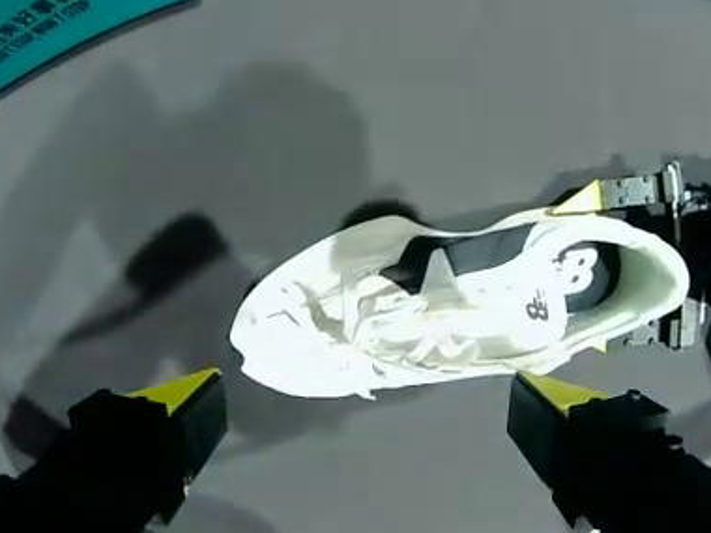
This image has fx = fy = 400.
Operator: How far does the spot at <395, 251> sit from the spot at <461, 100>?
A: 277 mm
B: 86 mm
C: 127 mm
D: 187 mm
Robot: C: 127 mm
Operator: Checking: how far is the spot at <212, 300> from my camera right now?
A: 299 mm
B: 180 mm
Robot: A: 299 mm
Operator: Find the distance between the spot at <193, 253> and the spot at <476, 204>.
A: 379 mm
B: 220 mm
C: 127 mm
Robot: B: 220 mm
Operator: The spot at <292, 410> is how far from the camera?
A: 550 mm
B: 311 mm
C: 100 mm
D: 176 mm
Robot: B: 311 mm
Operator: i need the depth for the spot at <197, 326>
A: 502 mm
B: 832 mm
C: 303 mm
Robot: C: 303 mm
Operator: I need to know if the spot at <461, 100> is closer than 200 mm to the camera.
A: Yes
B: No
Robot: B: No
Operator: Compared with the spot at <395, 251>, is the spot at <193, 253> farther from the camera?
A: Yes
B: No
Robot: A: Yes
